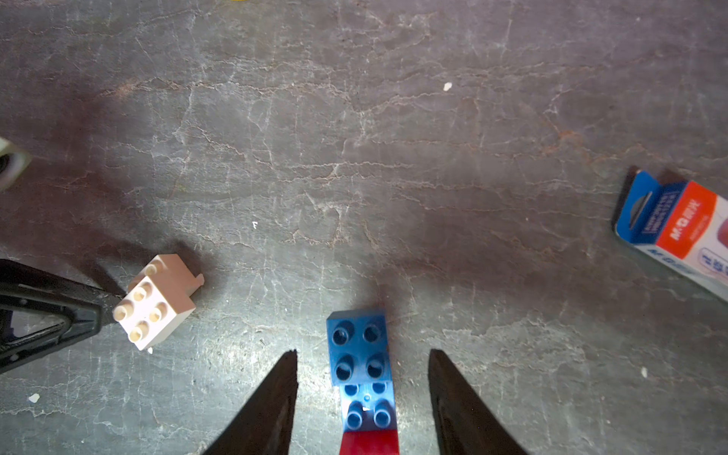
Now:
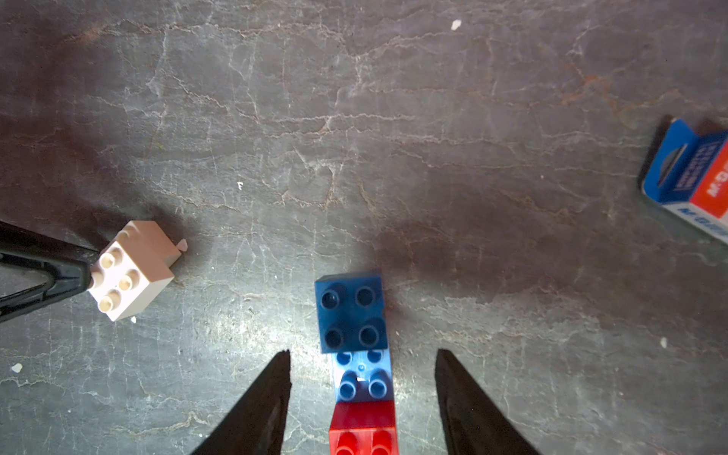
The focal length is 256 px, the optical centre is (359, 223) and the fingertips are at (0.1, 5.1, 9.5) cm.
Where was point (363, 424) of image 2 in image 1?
[368, 452]
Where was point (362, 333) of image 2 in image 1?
[368, 366]
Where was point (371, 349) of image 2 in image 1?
[375, 380]
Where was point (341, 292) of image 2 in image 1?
[350, 329]
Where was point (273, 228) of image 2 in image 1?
[284, 264]
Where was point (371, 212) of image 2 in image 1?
[374, 250]
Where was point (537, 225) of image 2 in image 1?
[524, 262]
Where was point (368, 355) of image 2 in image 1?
[373, 386]
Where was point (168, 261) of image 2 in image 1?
[188, 294]
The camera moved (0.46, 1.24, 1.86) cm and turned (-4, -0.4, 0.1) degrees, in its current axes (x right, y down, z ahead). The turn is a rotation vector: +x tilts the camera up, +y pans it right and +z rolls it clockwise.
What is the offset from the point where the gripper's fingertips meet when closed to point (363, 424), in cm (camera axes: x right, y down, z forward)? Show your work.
Same point in image 1: (368, 452)
Lens distortion: small
Without the rotation = (368, 452) rotated by (4, 0.4, -0.1) degrees = (370, 422)
Shift in x = 370 - 363 = 7 px, too small to triangulate
Depth ≈ 11.9 cm
Right of the camera ≈ 0.2 cm
Down from the camera ≈ 8.7 cm
Offset = (right, down, depth) - fingertips = (0.2, 8.7, 11.9) - (0.1, 5.1, 9.5) = (0.1, 3.6, 2.4) cm
If I closed now, would that point be between the fingertips? no
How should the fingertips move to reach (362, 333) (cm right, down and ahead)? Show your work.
Same point in image 1: (368, 366)
Lens distortion: small, but non-square pixels can throw off triangulation
Depth ≈ 11.6 cm
Right of the camera ≈ 0.1 cm
Down from the camera ≈ 4.7 cm
Offset = (right, down, depth) - fingertips = (0.1, 4.7, 11.6) - (0.1, 5.1, 9.5) = (0.0, -0.4, 2.1) cm
If I closed now, would that point be between the fingertips? no
